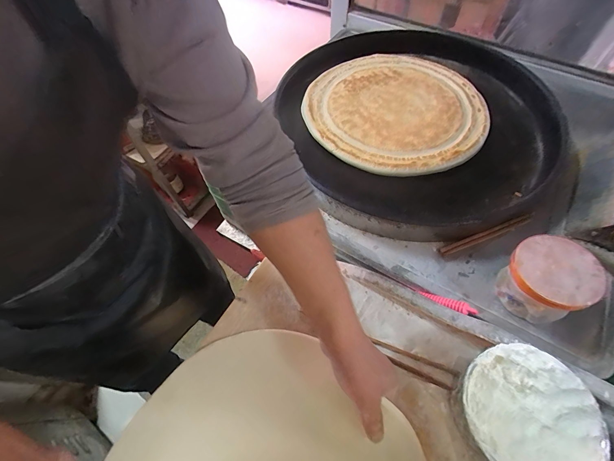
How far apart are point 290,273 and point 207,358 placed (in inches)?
7.89

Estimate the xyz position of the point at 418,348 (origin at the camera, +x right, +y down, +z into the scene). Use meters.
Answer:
(0.155, 0.165, 0.408)

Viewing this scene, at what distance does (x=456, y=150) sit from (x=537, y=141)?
0.167 meters

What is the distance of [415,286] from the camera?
0.455 m

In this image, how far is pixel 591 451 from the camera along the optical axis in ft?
0.943

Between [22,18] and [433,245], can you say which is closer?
[22,18]

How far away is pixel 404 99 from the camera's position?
0.615 metres

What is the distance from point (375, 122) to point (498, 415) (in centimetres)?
51.1

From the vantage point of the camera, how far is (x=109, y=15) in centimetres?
17.8

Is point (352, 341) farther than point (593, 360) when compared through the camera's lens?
No

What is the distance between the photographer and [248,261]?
1.378 meters

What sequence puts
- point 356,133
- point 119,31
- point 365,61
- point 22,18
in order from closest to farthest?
point 22,18 < point 119,31 < point 356,133 < point 365,61

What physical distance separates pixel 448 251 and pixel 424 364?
18.8cm

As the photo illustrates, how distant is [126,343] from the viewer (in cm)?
59.7

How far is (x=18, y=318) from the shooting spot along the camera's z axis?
0.335m

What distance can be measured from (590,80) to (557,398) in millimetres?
644

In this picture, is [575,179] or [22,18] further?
[575,179]

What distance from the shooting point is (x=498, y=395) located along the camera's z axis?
1.068ft

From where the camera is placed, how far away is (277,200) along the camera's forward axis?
12.04 inches

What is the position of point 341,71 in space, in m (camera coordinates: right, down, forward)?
(0.082, -0.374, 0.686)

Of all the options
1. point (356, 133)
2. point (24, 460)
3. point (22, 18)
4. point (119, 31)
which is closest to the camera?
point (22, 18)

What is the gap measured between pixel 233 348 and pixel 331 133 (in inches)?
16.95

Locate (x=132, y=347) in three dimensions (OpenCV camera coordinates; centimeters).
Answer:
(-37.4, 25.2, 62.7)
